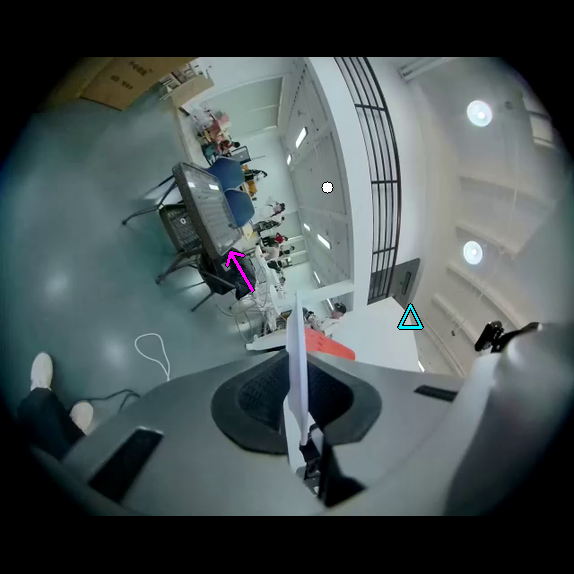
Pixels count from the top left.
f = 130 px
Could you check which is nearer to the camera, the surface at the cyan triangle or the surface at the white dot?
the surface at the white dot
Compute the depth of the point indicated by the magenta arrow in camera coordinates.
132 centimeters
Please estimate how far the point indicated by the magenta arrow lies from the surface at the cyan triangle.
676 centimeters
